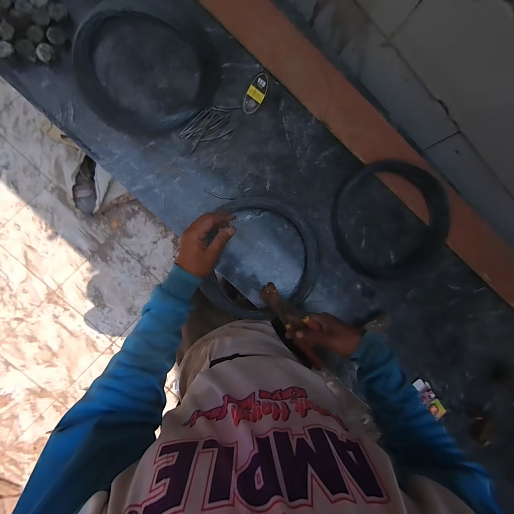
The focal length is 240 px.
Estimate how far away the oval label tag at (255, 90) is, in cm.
56.6
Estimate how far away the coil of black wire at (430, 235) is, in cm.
60.7
